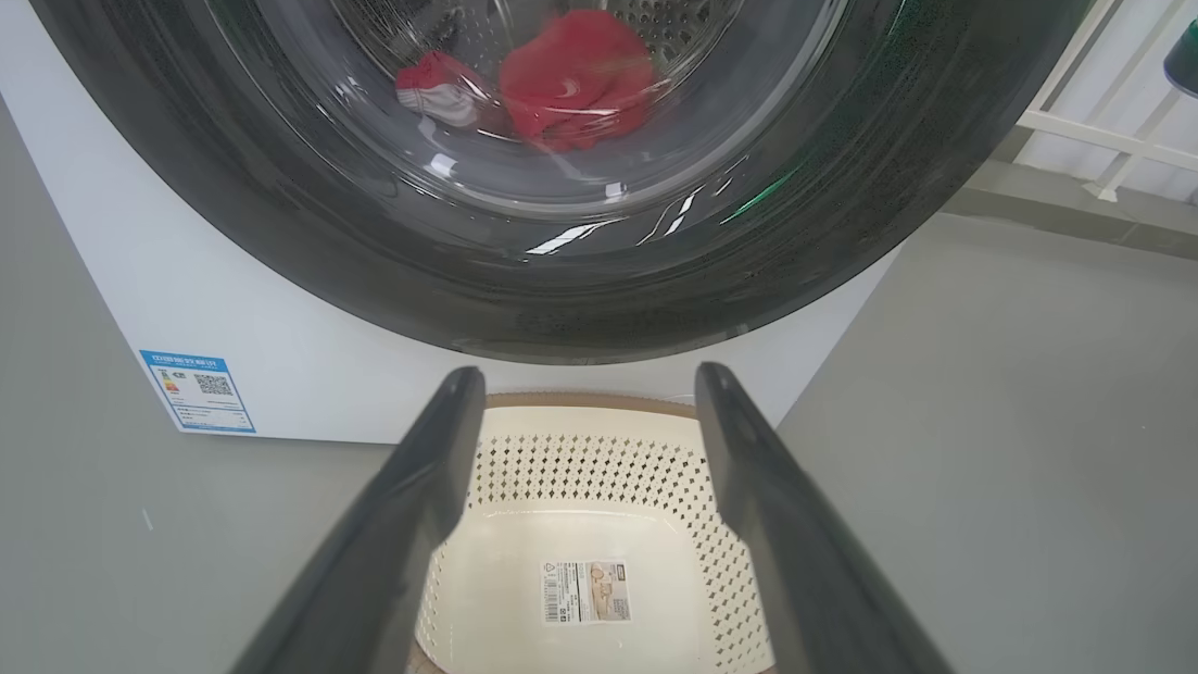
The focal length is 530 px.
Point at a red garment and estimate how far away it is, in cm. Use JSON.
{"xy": [576, 78], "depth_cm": 38.7}
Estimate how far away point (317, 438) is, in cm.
53.5
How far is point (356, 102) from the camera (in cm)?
33.0
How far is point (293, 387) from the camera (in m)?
0.476
